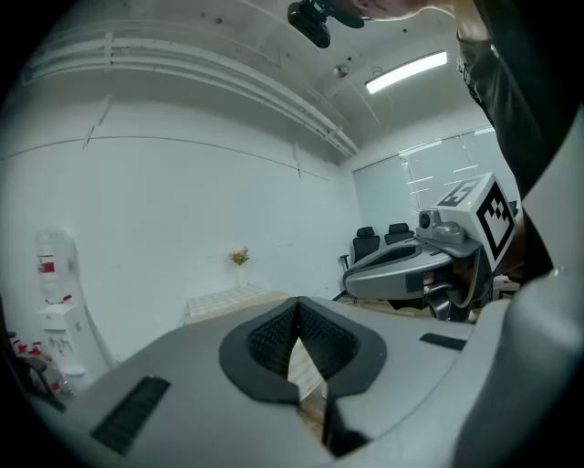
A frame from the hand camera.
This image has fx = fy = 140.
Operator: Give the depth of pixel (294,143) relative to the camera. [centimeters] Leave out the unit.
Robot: 196.2
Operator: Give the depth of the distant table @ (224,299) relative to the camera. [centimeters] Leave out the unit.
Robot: 85.5
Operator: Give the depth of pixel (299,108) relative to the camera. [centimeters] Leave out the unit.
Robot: 144.0
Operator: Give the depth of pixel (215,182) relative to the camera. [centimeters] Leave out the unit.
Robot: 112.4
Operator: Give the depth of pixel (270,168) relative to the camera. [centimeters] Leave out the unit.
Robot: 157.8
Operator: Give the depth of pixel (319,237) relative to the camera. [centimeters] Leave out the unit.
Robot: 200.6
